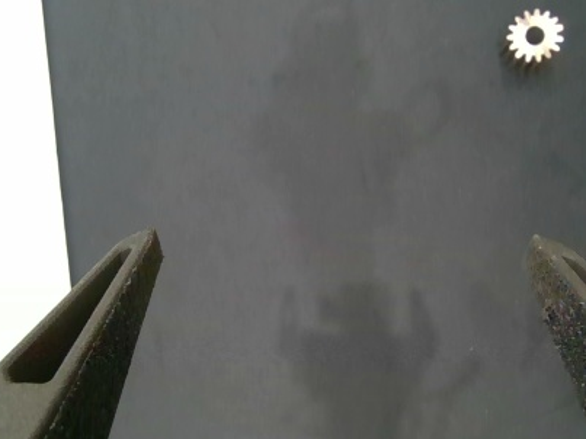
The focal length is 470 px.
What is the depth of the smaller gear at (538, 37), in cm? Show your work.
Physical span ~ 4.2 cm
Edges: (506, 37), (562, 37)
Span in the image = 562 - 506 = 56 px
Depth = focal length * physical span / span in the image = 470 * 4.2 / 56 = 35.2 cm
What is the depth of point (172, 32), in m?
0.434
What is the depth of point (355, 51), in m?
0.415
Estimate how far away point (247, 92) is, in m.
0.425
